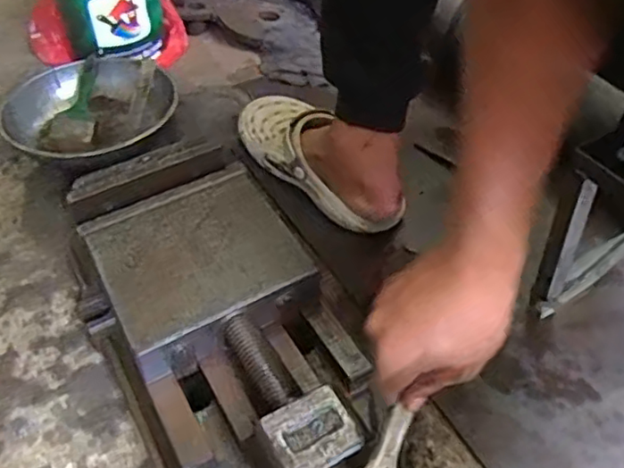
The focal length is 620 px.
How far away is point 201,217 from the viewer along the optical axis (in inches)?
24.55

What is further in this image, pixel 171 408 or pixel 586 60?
pixel 171 408

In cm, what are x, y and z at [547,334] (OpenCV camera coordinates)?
(24.2, 10.2, 66.0)

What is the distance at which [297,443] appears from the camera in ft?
1.492

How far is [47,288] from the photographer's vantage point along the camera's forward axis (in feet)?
2.383

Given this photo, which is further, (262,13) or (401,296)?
(262,13)

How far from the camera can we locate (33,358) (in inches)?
25.94

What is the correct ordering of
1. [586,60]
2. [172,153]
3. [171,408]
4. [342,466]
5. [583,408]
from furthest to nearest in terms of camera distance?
[172,153] → [583,408] → [171,408] → [342,466] → [586,60]

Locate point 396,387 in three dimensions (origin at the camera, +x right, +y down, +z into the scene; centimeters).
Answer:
(5.4, 9.8, 41.3)

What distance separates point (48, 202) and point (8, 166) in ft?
0.417

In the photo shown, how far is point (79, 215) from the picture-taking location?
64.0 cm

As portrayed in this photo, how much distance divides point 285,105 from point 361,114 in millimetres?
226

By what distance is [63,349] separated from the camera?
0.665 meters

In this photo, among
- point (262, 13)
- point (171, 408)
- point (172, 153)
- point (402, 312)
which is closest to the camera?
point (402, 312)

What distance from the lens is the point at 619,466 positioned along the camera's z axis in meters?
0.558

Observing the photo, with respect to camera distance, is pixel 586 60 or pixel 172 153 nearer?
pixel 586 60

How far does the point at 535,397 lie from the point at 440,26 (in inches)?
14.56

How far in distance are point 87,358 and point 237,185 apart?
240mm

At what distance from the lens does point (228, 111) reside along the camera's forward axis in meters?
0.923

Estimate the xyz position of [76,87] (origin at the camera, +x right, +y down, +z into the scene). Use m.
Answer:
(-0.387, -0.240, 0.992)

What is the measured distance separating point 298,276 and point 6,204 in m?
0.489

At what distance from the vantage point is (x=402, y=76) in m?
0.632

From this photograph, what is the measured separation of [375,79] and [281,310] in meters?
0.251
